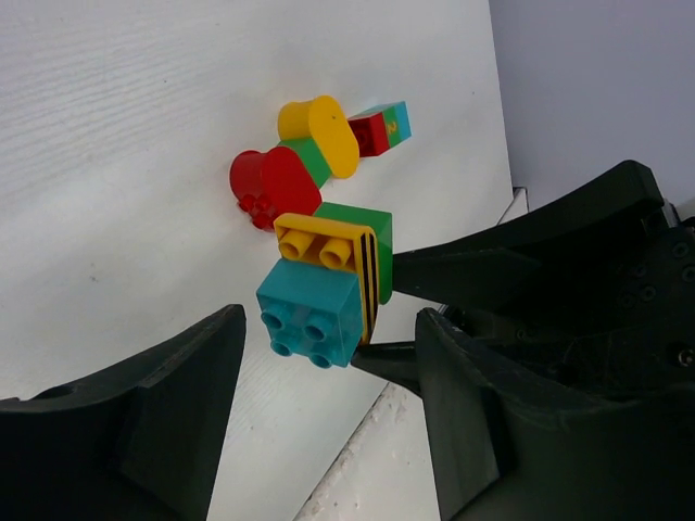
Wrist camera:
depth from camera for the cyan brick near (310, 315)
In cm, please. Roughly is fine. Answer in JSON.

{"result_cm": 14}

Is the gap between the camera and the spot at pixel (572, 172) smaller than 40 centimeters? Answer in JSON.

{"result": false}

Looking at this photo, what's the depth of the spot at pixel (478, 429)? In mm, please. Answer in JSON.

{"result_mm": 79}

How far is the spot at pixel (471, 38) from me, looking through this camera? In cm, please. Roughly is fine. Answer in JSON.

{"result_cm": 53}

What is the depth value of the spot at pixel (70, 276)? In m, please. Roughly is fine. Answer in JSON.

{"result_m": 0.21}

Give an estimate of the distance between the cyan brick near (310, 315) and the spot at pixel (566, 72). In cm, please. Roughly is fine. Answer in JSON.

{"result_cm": 64}

